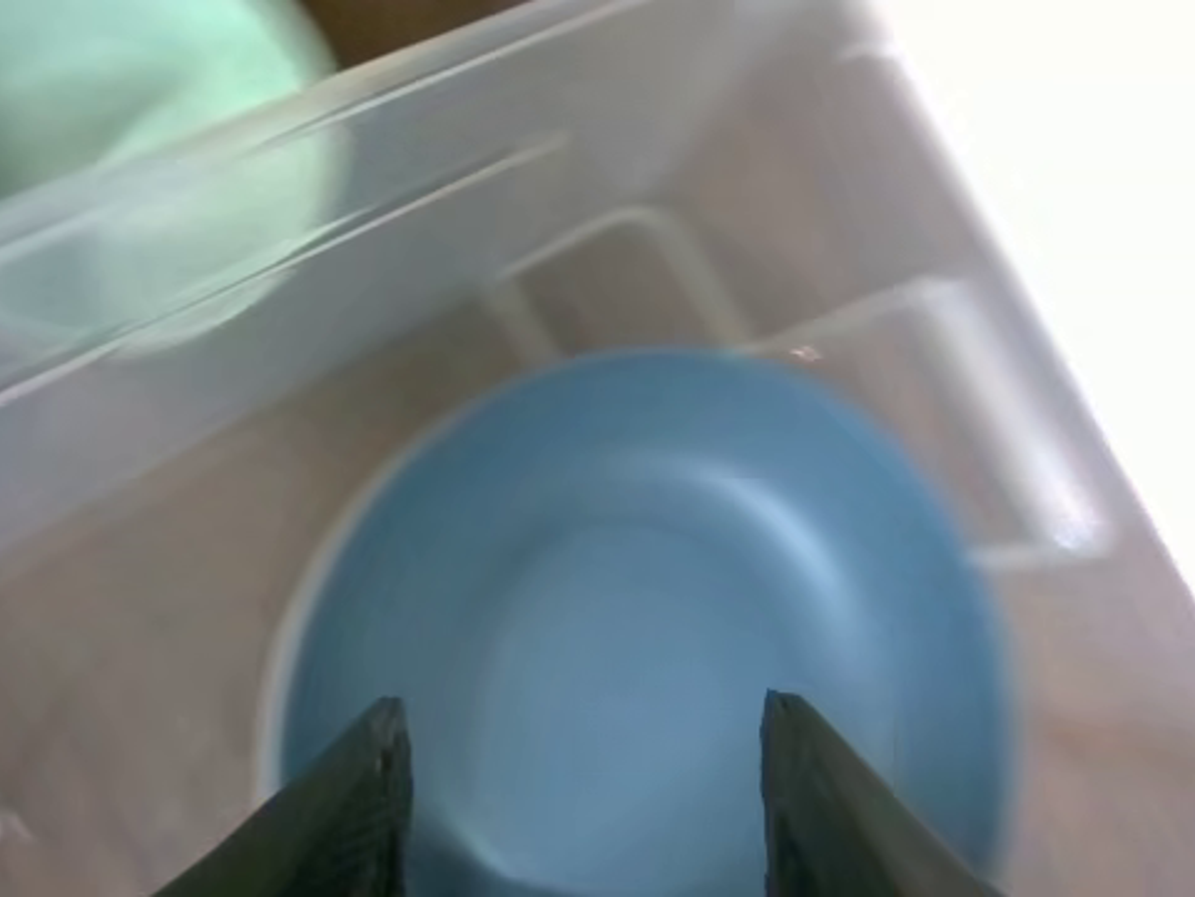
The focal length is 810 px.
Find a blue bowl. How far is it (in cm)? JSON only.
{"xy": [656, 546], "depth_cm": 26.8}
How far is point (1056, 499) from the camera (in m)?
0.36
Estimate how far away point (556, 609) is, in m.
0.26
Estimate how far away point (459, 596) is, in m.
0.24
